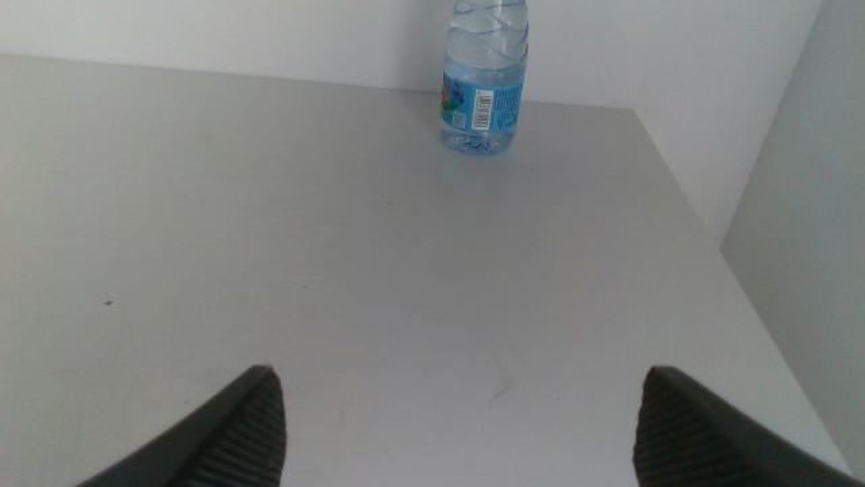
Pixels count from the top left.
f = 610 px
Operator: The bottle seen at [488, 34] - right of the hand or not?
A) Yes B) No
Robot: A
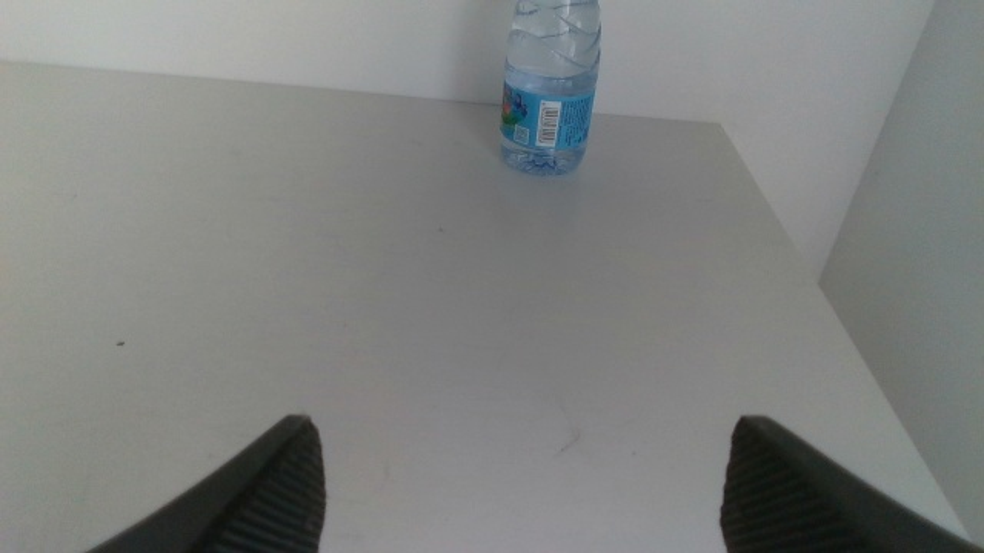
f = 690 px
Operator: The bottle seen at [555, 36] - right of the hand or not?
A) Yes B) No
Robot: A
